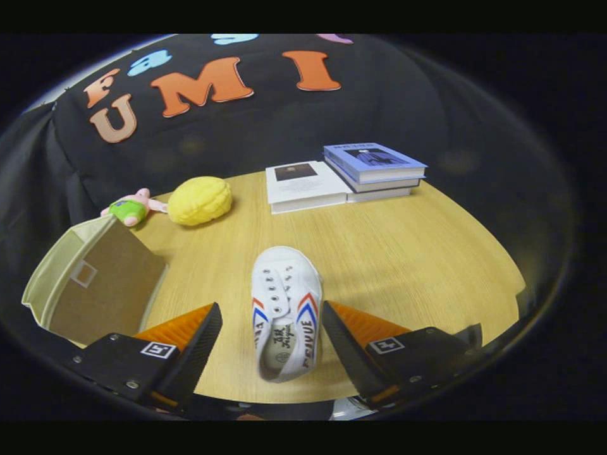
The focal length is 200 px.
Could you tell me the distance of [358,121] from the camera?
58.8 centimetres

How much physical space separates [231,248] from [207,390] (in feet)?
0.72

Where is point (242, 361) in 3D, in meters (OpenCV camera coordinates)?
(-0.056, 0.140, 0.164)

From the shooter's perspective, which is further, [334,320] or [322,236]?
[322,236]

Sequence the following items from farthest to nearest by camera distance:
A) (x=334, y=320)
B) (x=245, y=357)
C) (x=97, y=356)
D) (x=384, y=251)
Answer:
(x=384, y=251) → (x=245, y=357) → (x=334, y=320) → (x=97, y=356)

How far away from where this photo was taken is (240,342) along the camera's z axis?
0.594 feet

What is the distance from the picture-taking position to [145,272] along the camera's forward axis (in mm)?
220

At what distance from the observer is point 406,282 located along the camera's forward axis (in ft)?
0.74

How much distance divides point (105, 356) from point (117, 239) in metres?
0.22

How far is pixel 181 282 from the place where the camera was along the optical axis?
0.25 metres

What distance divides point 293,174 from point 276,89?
314 mm

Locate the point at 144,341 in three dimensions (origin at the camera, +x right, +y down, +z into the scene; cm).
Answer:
(-7.2, 5.4, 5.7)

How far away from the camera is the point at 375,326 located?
0.10 metres

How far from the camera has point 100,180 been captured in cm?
48.6

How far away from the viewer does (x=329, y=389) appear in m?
0.14

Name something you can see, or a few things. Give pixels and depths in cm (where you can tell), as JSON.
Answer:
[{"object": "yellow toy", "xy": [199, 200], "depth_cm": 33.2}, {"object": "table", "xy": [415, 253]}, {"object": "white shoe", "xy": [284, 313]}, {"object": "books", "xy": [346, 177], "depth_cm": 41.8}, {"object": "box", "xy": [96, 284], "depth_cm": 12.2}, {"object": "little pink toy", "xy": [132, 208], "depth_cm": 35.2}]

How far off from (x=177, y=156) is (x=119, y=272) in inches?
21.40

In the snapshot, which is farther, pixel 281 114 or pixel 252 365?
pixel 281 114
